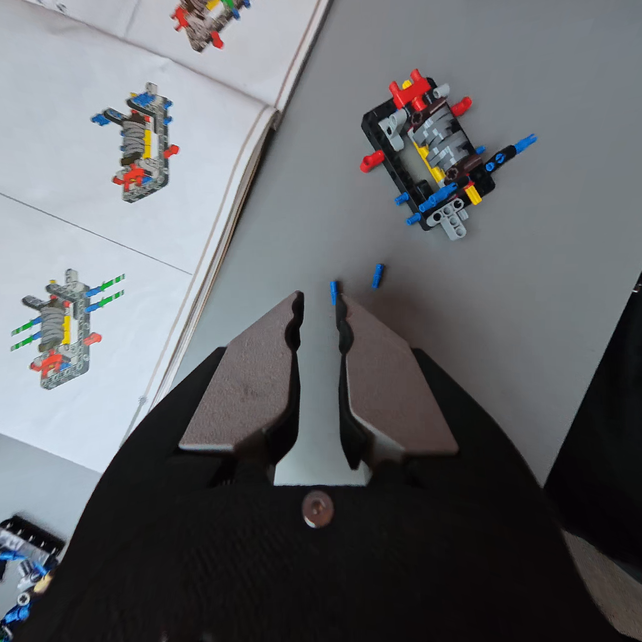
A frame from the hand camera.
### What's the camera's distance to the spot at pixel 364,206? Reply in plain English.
Measured from the camera, the spot at pixel 364,206 is 188 mm away.

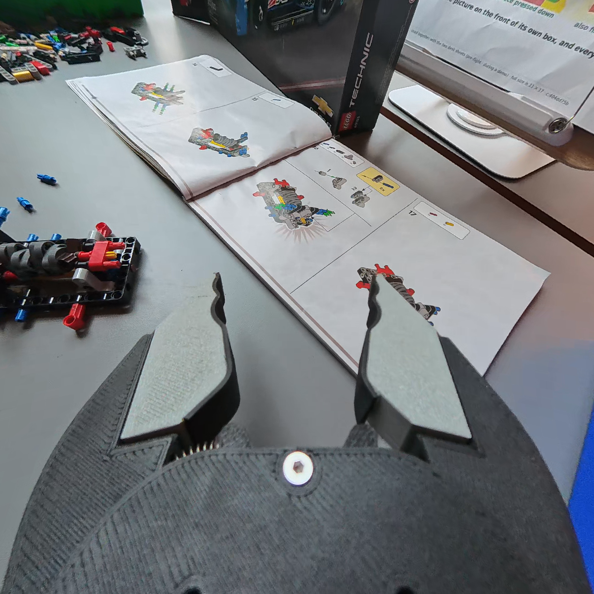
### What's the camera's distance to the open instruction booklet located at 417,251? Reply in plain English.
Measured from the camera, the open instruction booklet located at 417,251 is 223 mm away.

